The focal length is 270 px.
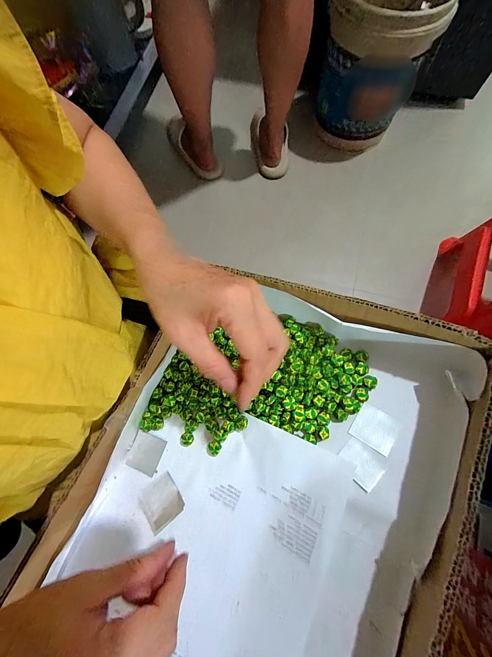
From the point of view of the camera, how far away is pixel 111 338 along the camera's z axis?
8.19 inches

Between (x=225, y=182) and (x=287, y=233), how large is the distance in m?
0.28

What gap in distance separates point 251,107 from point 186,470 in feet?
3.22

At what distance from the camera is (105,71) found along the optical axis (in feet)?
2.63

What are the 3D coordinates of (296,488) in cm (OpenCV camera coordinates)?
(4.5, 14.2, 23.9)

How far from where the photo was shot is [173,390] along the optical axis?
0.29m

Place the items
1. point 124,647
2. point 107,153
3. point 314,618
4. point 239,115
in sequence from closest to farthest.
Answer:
point 124,647
point 314,618
point 107,153
point 239,115

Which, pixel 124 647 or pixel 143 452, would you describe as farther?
pixel 143 452

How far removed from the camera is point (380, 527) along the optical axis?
0.22 meters

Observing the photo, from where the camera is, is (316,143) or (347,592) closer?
(347,592)

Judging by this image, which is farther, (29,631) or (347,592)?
(347,592)

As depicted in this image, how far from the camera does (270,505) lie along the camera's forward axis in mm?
242

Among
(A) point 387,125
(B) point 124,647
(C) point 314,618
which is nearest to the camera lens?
(B) point 124,647

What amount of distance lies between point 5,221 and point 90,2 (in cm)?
103.8

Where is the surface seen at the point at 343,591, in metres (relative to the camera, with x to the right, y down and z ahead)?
(0.077, 0.209, 0.213)

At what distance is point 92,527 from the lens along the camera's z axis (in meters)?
0.26

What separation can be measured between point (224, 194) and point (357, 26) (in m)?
0.51

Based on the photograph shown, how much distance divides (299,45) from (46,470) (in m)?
0.92

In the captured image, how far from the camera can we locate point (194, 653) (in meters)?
0.21

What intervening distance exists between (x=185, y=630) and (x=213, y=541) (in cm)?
6.3

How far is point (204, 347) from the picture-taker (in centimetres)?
18.2

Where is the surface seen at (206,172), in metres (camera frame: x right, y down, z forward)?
(-0.126, -0.489, 0.844)

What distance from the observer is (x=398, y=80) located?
0.66 metres
